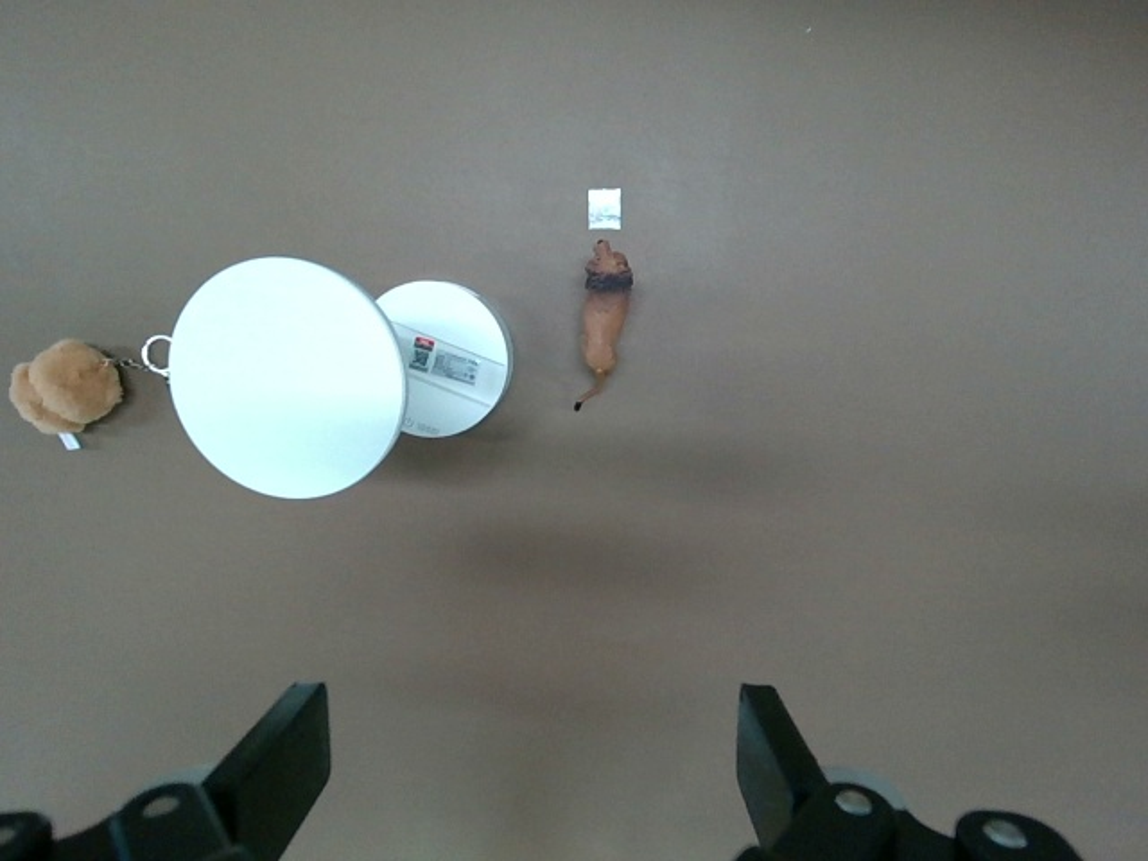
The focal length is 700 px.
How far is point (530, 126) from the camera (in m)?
0.514
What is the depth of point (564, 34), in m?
0.501
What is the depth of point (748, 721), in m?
0.139
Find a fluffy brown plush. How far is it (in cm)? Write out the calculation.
Pixel: (61, 390)
Opposite edges: (20, 414), (109, 363)
Size in the image = √((109 − 20)² + (414 − 363)²) = 103 px
Real size ≈ 7.4 cm
Depth = focal length × real size ÷ size in the image = 700 × 7.4 ÷ 103 = 50.3 cm
